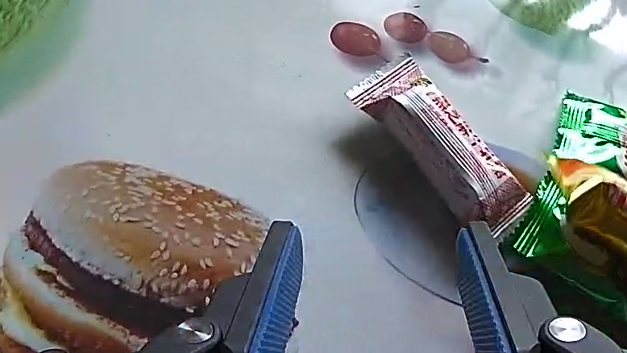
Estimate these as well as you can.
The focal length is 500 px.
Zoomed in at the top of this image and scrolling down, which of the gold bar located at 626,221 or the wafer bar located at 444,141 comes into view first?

the wafer bar

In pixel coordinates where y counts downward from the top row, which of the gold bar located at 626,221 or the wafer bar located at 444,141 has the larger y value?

the gold bar

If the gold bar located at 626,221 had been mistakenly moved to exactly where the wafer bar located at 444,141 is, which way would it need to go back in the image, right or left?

right

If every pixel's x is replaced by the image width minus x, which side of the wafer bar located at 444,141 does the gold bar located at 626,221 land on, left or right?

left

